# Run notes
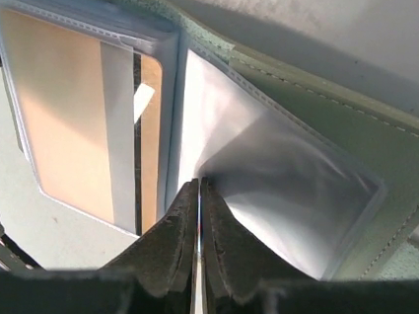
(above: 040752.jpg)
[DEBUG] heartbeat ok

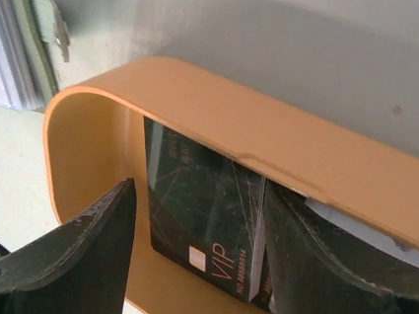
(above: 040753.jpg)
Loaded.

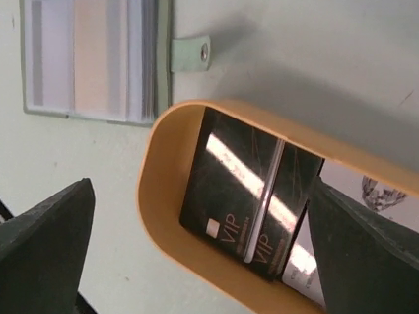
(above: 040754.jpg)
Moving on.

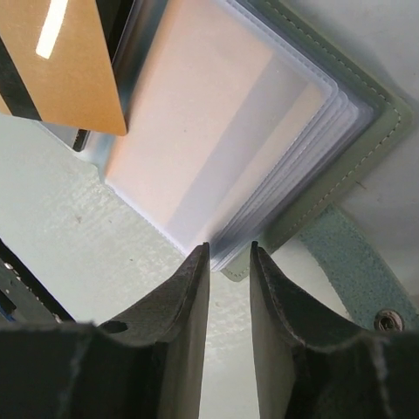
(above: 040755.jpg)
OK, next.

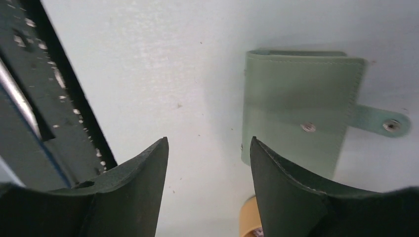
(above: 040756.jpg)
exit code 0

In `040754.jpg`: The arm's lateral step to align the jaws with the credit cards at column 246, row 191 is 2.7 cm right.
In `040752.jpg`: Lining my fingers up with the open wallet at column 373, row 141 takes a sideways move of 4.4 cm right.
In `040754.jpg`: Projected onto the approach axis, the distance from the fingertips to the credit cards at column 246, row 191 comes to 5.8 cm.
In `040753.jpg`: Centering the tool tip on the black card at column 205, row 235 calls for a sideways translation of 0.2 cm right.
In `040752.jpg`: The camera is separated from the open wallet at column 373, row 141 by 10.6 cm.
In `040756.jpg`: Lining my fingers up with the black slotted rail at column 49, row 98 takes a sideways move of 15.2 cm left.
